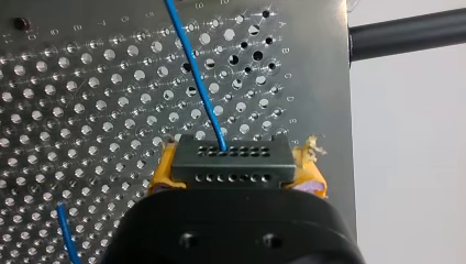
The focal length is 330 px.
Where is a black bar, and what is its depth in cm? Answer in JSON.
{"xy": [432, 30], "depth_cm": 29.2}
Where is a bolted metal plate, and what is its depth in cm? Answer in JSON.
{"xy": [99, 94], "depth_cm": 28.7}
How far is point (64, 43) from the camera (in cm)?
27.3
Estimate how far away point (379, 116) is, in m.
0.323
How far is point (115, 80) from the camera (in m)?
0.282
